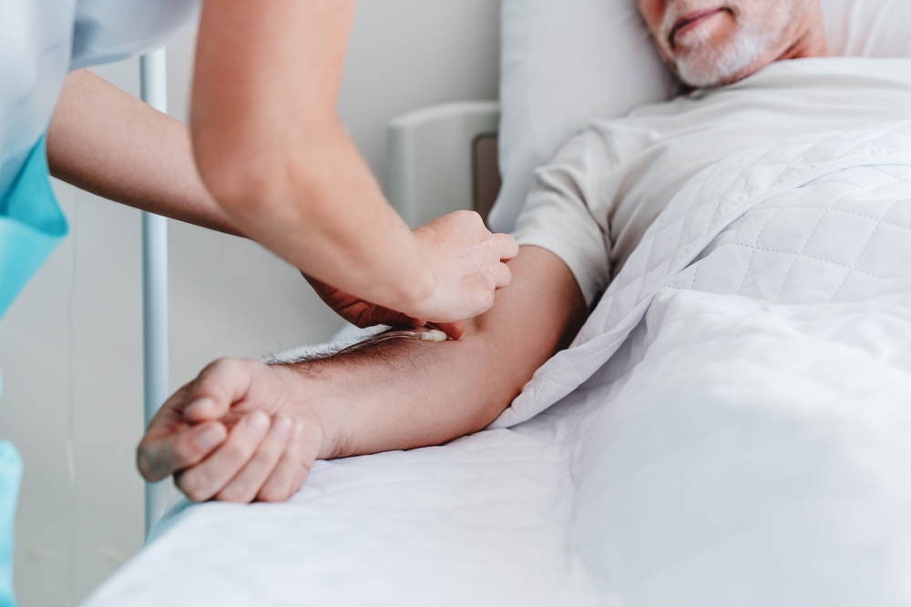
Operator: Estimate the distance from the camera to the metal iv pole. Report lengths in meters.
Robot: The camera is 1.36 m from the metal iv pole.
